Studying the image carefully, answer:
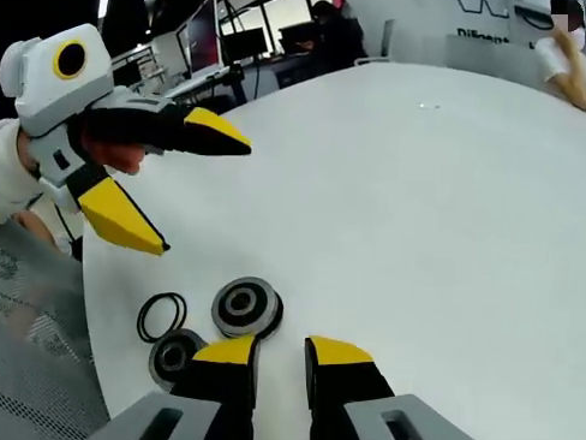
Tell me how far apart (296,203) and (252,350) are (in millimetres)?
162

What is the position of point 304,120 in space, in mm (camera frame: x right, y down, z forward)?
(21, -170, 413)

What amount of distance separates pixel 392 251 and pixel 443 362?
8.8 centimetres

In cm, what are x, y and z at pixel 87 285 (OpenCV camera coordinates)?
(-22.6, 7.5, 20.6)

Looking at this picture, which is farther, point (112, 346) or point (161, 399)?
point (112, 346)

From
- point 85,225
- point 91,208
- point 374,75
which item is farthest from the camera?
point 374,75

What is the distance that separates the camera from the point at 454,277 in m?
0.143

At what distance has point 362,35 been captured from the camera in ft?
5.741

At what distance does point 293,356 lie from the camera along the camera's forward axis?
131 mm

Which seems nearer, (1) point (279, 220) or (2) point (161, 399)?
(2) point (161, 399)

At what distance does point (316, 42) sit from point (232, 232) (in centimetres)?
216.5

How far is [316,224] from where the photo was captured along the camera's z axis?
21.1 centimetres

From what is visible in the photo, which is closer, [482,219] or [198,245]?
[482,219]

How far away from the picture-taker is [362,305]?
14.7 centimetres

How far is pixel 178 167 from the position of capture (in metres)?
0.378

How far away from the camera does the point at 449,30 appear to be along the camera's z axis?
1296 mm

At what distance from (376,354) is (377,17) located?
96.44 inches

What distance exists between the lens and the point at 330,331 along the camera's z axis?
13.9 centimetres

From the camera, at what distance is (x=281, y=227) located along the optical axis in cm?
21.7

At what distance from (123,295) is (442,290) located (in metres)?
0.257

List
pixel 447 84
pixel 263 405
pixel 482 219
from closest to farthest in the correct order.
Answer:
pixel 263 405, pixel 482 219, pixel 447 84

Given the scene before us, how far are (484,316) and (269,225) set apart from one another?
18.4 centimetres

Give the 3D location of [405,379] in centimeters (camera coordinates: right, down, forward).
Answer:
(6.0, 8.4, 10.6)
